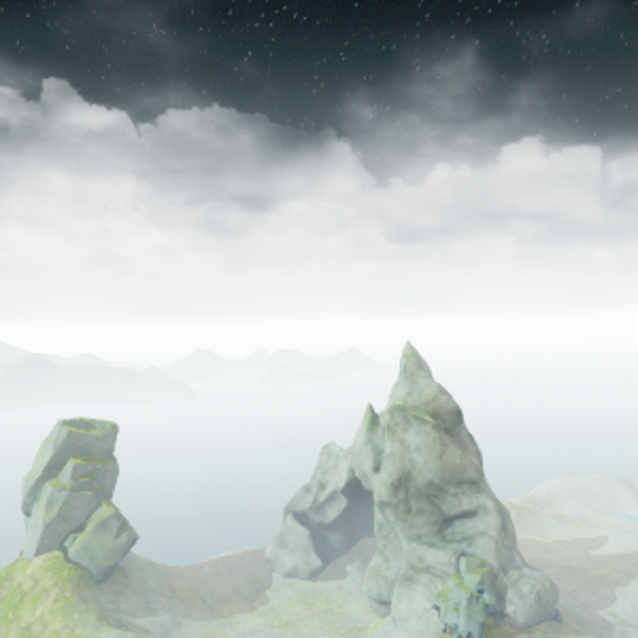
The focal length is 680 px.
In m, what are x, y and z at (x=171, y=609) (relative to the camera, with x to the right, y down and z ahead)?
(-15.86, 32.84, 77.05)

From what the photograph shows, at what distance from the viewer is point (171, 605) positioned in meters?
77.7

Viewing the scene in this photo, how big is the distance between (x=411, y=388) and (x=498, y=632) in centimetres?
2707

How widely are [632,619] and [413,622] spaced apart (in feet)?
94.3

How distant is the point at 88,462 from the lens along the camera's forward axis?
266 ft

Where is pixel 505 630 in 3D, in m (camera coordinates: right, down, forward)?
(18.28, 30.40, 62.15)

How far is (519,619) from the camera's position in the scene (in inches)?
2495

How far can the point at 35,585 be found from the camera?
72594mm

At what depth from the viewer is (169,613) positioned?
250ft

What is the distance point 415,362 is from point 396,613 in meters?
27.1

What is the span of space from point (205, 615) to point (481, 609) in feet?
110

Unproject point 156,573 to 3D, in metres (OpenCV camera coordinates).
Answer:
(-18.34, 30.21, 81.32)

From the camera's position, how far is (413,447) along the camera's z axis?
72.7 meters

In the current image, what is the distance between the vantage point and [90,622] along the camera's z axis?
68206mm

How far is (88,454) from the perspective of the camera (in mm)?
82071

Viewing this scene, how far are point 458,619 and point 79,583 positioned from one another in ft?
129

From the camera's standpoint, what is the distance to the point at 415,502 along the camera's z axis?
7186cm
